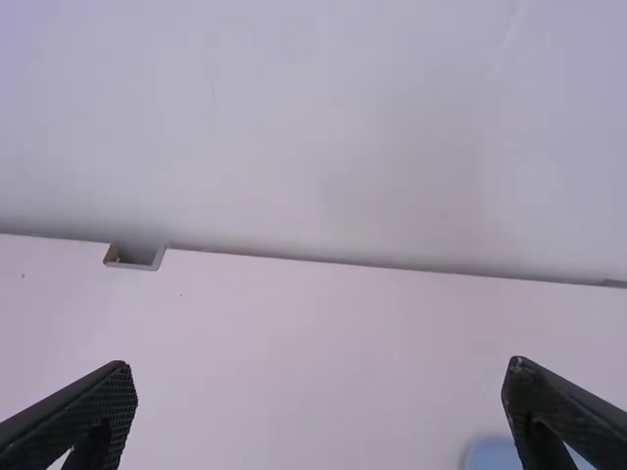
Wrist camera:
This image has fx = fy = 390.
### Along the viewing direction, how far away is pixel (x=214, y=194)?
~40.5 centimeters

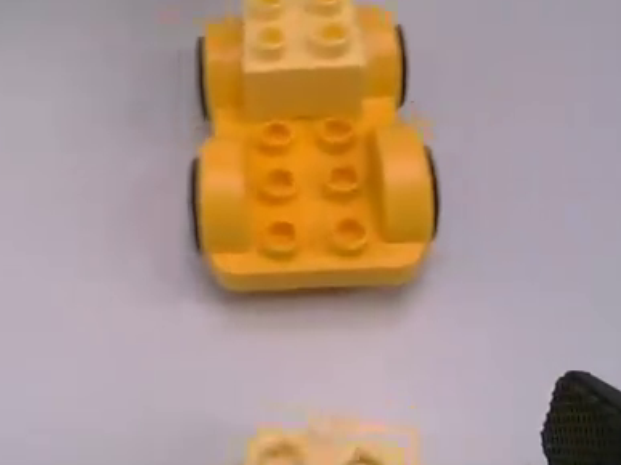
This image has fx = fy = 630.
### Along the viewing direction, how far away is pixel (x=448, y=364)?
~15.9 centimeters

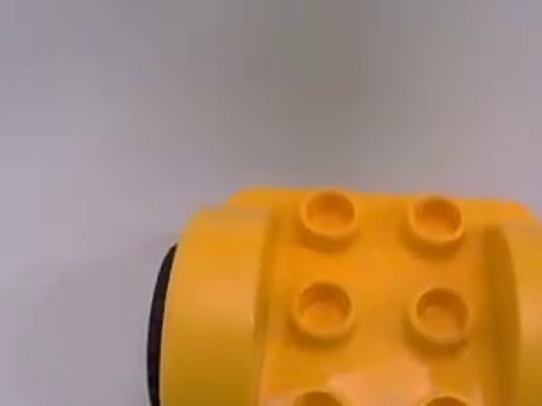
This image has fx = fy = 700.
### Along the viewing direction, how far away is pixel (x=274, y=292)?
~9.8 centimeters

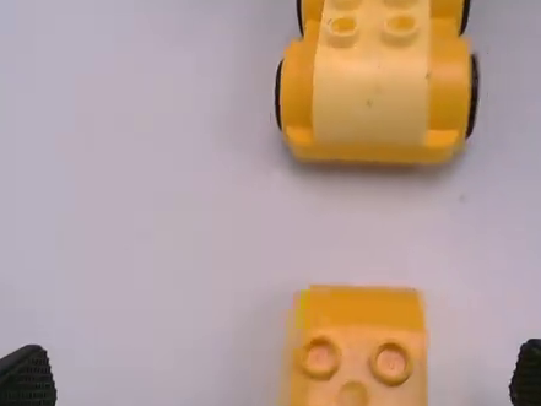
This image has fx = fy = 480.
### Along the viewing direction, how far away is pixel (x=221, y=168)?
~17.1 centimeters

